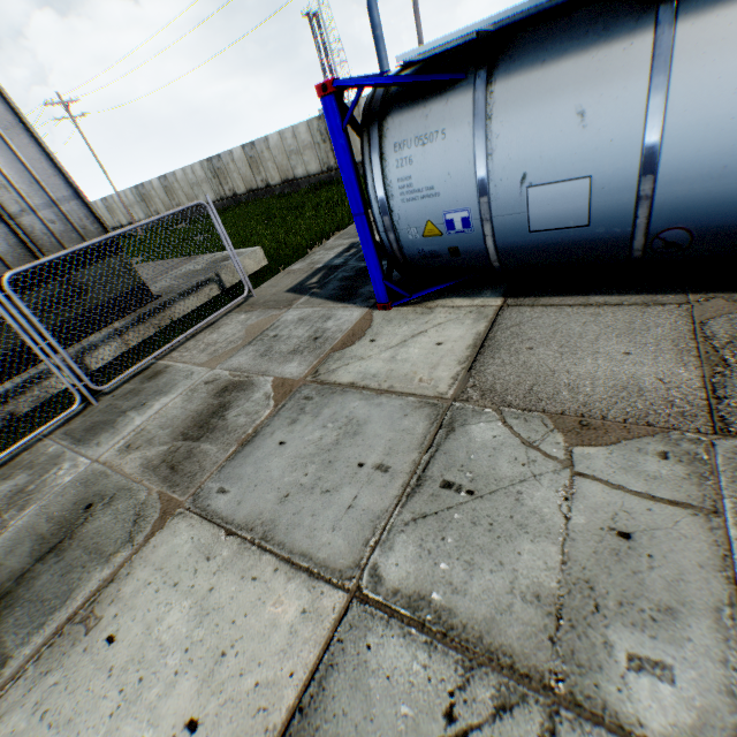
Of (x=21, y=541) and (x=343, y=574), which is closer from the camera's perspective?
(x=343, y=574)

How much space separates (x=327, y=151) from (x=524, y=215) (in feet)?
73.1

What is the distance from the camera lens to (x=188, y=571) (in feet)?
9.68

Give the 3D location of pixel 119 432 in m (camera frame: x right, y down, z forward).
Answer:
(-3.43, 0.88, 5.07)

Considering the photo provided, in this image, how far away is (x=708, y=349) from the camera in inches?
133

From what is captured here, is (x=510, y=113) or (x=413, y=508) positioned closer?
(x=413, y=508)

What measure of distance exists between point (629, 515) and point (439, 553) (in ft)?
4.12

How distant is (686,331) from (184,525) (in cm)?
516

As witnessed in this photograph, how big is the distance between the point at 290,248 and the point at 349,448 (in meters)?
8.88

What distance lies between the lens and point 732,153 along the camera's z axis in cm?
312

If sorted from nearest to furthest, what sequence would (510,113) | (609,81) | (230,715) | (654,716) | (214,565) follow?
(654,716) < (230,715) < (214,565) < (609,81) < (510,113)

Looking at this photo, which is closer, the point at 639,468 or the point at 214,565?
the point at 639,468

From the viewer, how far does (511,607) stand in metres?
2.15

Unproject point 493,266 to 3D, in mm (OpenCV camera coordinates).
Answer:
(1693, -1381, 4992)

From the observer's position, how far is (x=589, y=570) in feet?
7.22

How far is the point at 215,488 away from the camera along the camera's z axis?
364 cm

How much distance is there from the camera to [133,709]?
226 cm

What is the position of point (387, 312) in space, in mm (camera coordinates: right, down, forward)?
(302, -886, 5848)

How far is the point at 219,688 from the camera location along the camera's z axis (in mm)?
2225

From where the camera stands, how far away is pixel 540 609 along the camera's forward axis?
2107 mm

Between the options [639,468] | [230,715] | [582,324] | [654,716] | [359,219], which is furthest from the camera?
[359,219]

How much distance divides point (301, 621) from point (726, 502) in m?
2.80

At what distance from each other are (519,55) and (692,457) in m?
3.97
